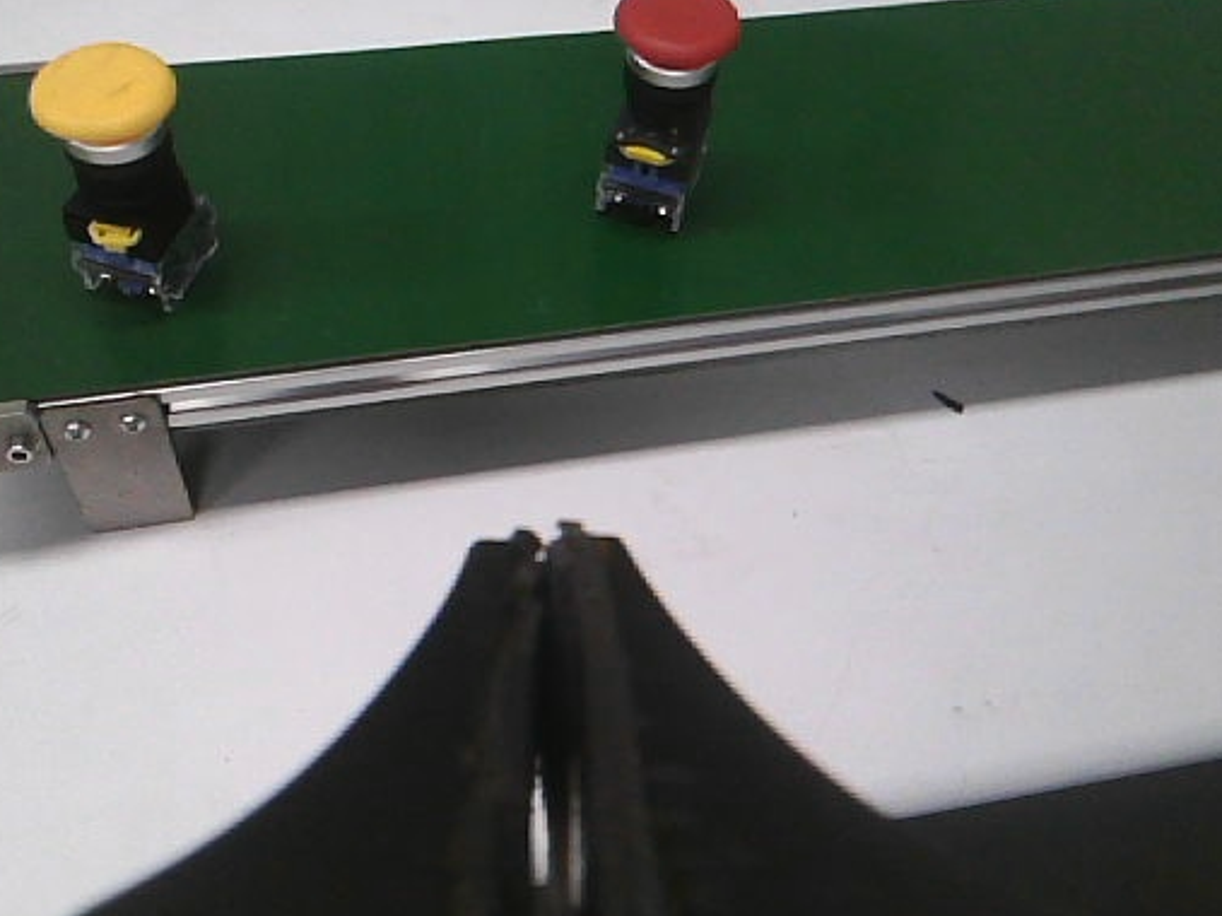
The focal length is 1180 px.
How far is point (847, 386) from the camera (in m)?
0.449
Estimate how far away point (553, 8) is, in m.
0.587
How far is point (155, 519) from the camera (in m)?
0.393
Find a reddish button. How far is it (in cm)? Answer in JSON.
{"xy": [678, 25], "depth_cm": 34.4}
